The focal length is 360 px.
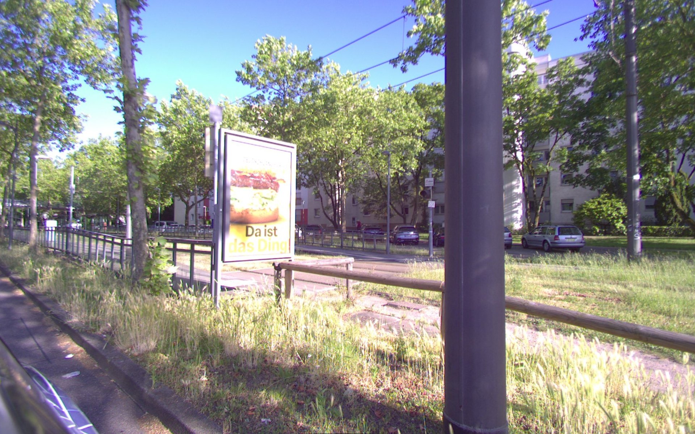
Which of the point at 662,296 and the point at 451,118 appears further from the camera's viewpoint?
the point at 662,296

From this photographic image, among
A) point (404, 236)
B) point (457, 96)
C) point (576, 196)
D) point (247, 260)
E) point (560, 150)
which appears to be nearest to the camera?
point (457, 96)

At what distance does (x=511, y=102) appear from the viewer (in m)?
1.98

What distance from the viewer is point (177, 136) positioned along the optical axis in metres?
28.5

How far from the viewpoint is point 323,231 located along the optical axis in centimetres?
1942

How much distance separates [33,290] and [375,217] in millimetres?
39960

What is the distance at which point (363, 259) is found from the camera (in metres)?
14.8

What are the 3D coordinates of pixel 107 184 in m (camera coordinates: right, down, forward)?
(-32.05, -4.17, 49.28)

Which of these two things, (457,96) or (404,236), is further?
(404,236)

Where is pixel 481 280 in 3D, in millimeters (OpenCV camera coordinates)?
(3207, 1458, 8319)

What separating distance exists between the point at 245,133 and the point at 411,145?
2427 cm

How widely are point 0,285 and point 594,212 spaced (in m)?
38.8

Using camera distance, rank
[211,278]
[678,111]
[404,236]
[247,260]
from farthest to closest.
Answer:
[404,236]
[678,111]
[211,278]
[247,260]

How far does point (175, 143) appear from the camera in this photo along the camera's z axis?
2831cm

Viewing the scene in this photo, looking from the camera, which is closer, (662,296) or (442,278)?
(662,296)

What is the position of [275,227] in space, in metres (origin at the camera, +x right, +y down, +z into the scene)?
(-1.11, 0.19, 6.00)

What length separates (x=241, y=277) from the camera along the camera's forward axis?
31.0 feet

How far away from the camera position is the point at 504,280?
323 inches

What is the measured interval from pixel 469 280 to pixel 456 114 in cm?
720

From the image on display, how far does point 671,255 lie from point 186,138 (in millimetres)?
32853

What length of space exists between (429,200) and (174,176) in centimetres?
3029

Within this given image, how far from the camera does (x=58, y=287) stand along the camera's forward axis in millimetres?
7230

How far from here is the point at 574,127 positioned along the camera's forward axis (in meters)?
27.3
